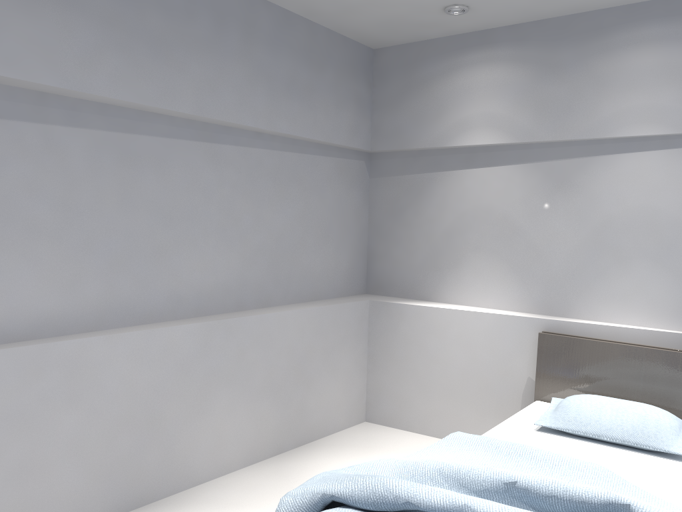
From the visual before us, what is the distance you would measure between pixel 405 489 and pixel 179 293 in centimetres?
178

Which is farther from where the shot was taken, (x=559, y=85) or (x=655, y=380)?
(x=559, y=85)

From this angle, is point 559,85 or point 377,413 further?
point 377,413

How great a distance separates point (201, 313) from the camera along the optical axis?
337 centimetres

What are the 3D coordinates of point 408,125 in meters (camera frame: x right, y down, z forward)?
(0.49, -0.94, 4.25)

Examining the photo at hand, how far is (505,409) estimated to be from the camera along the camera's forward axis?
3.80 m

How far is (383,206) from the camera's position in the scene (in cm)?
453

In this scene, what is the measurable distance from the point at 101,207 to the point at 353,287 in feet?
6.99

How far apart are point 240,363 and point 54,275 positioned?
1151 millimetres

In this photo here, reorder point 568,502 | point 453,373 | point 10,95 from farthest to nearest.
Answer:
point 453,373, point 10,95, point 568,502

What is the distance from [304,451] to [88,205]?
2006 millimetres

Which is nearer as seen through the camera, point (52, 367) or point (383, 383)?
point (52, 367)

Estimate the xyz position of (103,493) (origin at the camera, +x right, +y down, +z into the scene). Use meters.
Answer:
(-1.13, 1.13, 2.82)

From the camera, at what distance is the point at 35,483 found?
2.58 m

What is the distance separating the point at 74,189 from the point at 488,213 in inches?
101

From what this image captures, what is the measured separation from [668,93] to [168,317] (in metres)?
3.02

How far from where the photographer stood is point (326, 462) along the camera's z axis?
360cm

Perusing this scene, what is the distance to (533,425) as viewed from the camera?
310 centimetres

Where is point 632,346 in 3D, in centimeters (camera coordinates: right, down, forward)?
(162, 50, 328)

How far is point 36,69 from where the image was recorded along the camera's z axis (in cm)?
243

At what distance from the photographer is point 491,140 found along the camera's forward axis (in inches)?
153

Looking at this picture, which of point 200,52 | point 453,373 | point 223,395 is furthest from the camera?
point 453,373

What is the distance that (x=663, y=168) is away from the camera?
3350 mm
